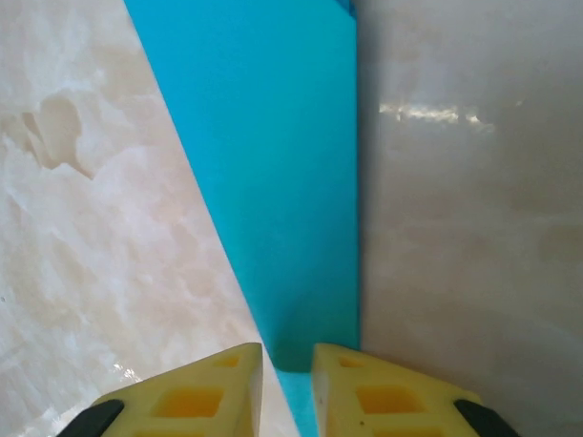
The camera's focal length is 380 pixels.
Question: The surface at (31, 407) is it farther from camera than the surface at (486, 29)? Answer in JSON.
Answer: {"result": true}

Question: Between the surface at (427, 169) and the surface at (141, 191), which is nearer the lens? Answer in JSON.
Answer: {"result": "surface at (427, 169)"}

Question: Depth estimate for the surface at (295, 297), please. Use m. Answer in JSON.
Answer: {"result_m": 0.084}

